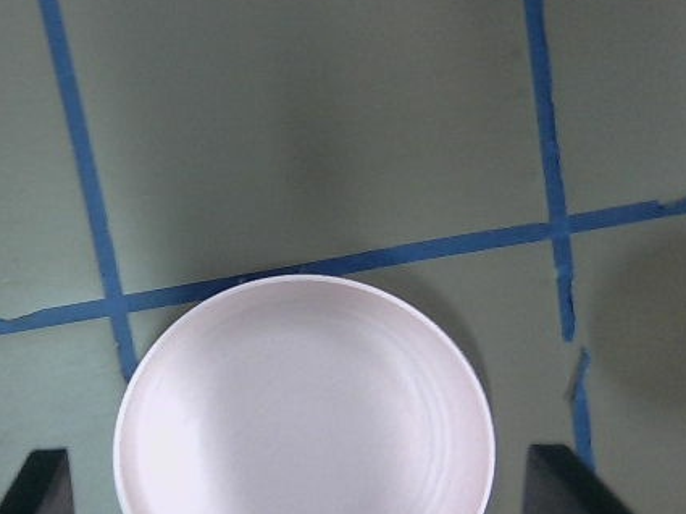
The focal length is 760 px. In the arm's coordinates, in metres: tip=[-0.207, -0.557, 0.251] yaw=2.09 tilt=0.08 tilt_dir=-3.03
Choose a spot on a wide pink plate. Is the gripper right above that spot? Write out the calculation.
Wide pink plate: at (302, 448)
Spot straight below the gripper: (260, 301)
Offset right in the image ≈ 0.023 m
Offset up in the image ≈ -0.085 m
Image right, in the arm's axes = (cos(yaw), sin(yaw)) = (cos(2.09), sin(2.09)) = (-0.496, 0.868)
Image up, in the arm's axes = (-sin(yaw), cos(yaw)) = (-0.868, -0.496)
Move = offset right × image right + offset up × image up = 0.023 × (-0.496, 0.868) + (-0.085) × (-0.868, -0.496) = (0.062, 0.062) m
Goal = tip + move = (-0.207, -0.557) + (0.062, 0.062) = (-0.145, -0.495) m
Distance to move = √(0.062² + 0.062²) = 0.088 m
Lined up (within 0.02 m)? 0.088 ≥ 0.02, so no
